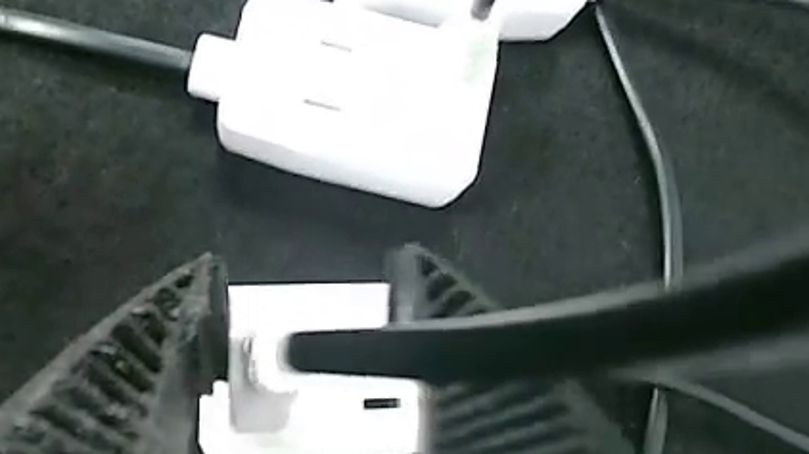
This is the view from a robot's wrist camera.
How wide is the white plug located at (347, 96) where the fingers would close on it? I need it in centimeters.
approximately 3.3 cm
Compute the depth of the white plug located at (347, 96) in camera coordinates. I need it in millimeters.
approximately 156 mm
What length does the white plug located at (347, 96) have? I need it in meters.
approximately 0.056 m
